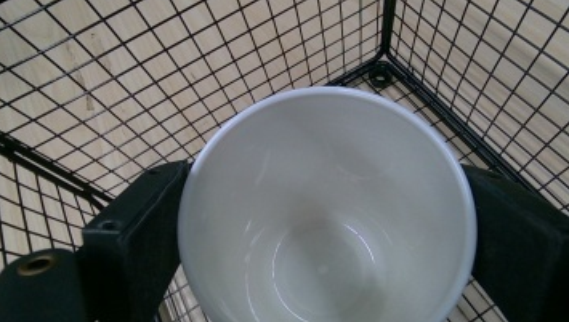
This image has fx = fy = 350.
Of pixel column 196, row 279 and the cup near column 327, row 220, the more remote from the camera is the cup near column 327, row 220.
distance from pixel column 196, row 279 to the cup near column 327, row 220 is roughly 2.5 inches
Comparing how far pixel column 116, row 281 and pixel column 436, row 213 are from the camera, the nearer is pixel column 116, row 281.
The distance between the lens and pixel column 191, row 234 is 3.2 inches.
The camera sees pixel column 254, row 218 at a depth of 4.3 inches.
The vector from pixel column 281, row 175 to pixel column 116, row 281 has a length of 2.1 inches.
From the camera's viewpoint, the farther of pixel column 512, row 130 and pixel column 281, row 175 is pixel column 512, row 130.
